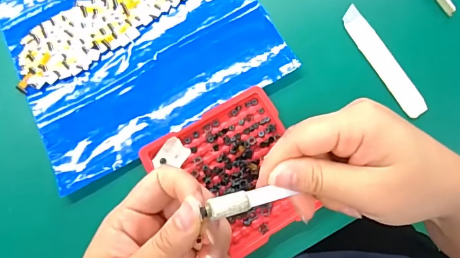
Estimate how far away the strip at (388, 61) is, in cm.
31.2
